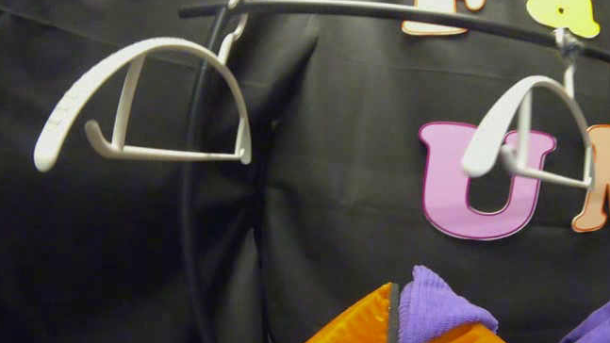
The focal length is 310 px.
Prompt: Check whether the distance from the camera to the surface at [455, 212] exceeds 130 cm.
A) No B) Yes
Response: A

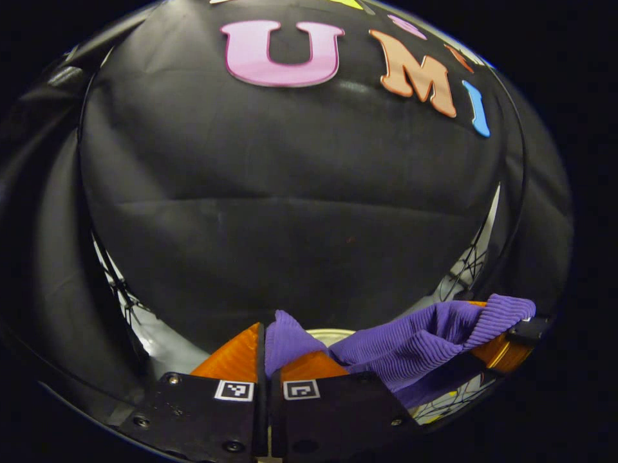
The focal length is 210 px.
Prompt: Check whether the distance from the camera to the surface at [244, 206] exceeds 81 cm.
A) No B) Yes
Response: A

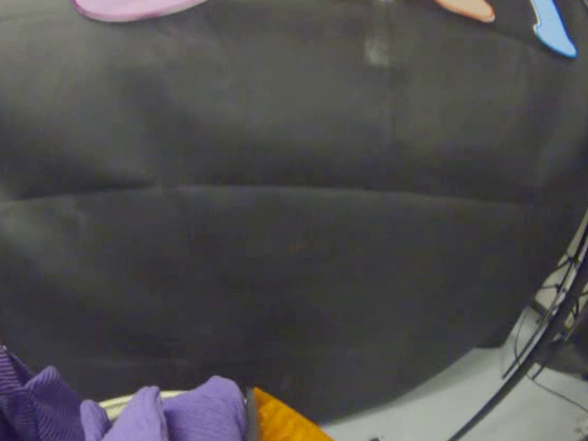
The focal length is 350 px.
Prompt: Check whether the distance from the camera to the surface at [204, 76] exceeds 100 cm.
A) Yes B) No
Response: B

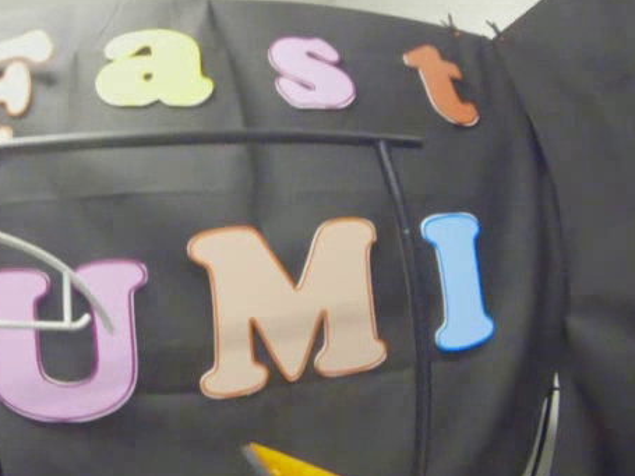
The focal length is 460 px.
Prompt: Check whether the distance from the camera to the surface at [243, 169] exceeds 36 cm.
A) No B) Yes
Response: B

